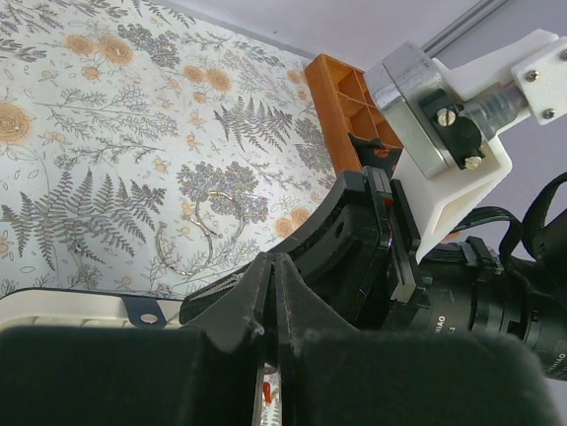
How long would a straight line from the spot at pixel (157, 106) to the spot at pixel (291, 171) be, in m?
The distance is about 0.213 m.
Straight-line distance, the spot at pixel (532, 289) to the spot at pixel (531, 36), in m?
~0.109 m
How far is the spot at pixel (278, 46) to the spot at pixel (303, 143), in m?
Somewhere around 0.220 m.
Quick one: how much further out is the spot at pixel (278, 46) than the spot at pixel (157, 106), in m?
0.243 m more distance.
